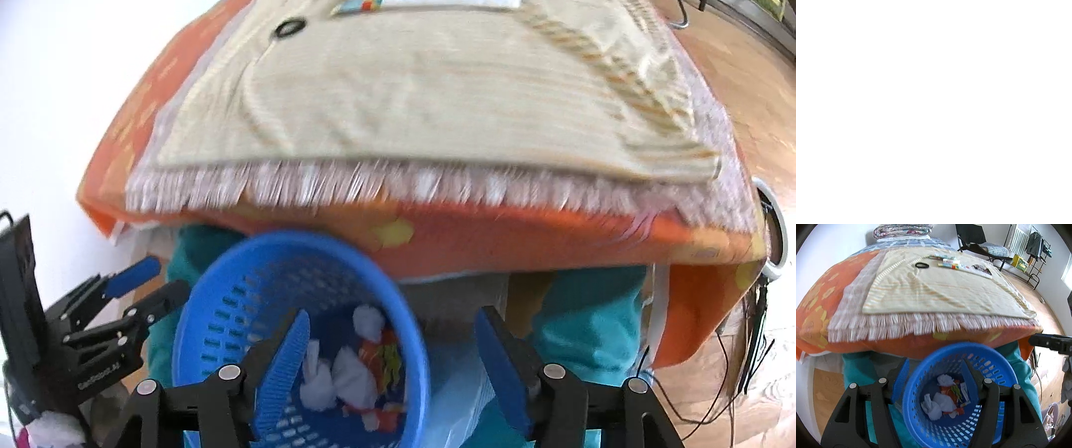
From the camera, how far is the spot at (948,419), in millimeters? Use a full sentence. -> The range from the camera to the spot at (948,419) is 292 mm.
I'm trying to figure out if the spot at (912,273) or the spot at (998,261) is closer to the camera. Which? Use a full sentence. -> Checking the spot at (912,273) against the spot at (998,261), the one with less depth is the spot at (912,273).
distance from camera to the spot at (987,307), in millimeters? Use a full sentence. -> The distance between the camera and the spot at (987,307) comes out to 215 mm.
